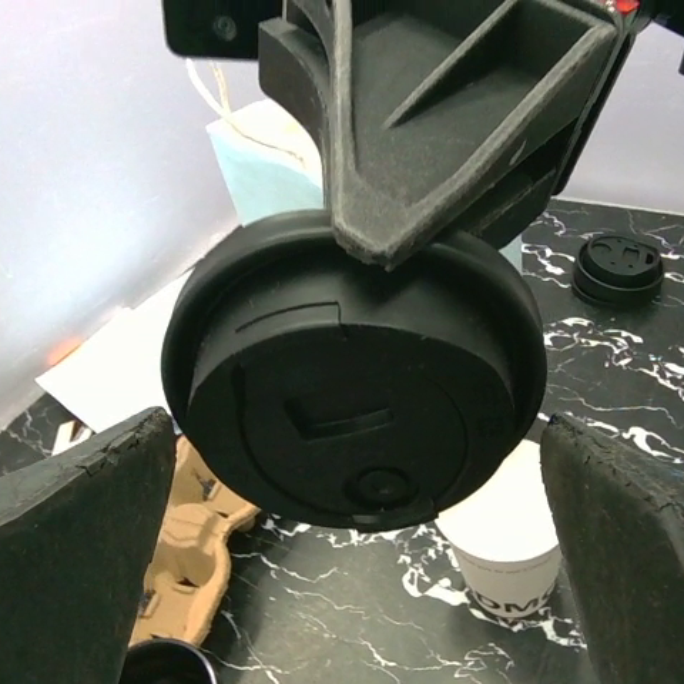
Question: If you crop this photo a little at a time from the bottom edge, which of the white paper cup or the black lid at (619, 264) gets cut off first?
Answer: the white paper cup

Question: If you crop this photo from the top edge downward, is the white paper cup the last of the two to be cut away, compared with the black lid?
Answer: yes

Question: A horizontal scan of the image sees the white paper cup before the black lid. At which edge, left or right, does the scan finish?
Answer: right

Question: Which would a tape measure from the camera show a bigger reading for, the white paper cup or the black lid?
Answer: the black lid

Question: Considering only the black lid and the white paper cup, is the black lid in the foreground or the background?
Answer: the background

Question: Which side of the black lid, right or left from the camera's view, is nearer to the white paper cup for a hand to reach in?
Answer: left

